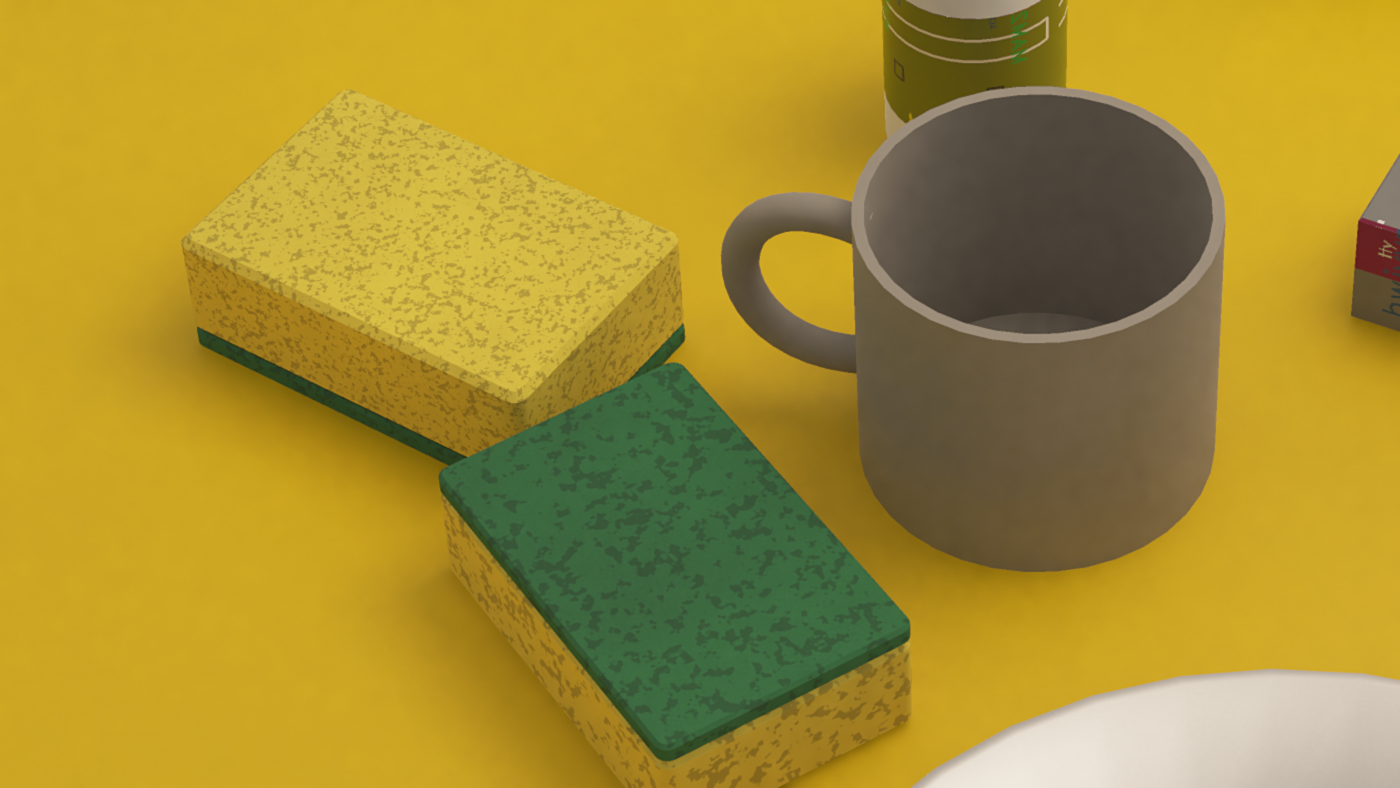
> From the camera, how far is the sponge located at (429, 282) (m)? Use a full sentence.
The camera sees the sponge located at (429, 282) at a depth of 1.159 m.
> Where along the depth axis is the mug located at (1023, 259), counting from the camera (m)? Use a full sentence.
The distance between the camera and the mug located at (1023, 259) comes out to 1.176 m.
> camera distance: point (727, 646) less than point (266, 49)?
yes
> Could you estimate how far point (996, 219) is from the camera (m)? Use a full sentence.
Looking through the camera, point (996, 219) is about 1.164 m away.
> Distance of point (599, 533) from the lens (m)? Use a full sentence.
Point (599, 533) appears at a camera distance of 1.099 m.
> Need depth of point (1259, 711) from the camera. In m, please. Use a full sentence.
Seen from the camera, point (1259, 711) lies at a depth of 1.069 m.
> How far is point (599, 533) from point (996, 219) (m)? Use a full sentence.
The real-world distance between point (599, 533) and point (996, 219) is approximately 0.143 m.
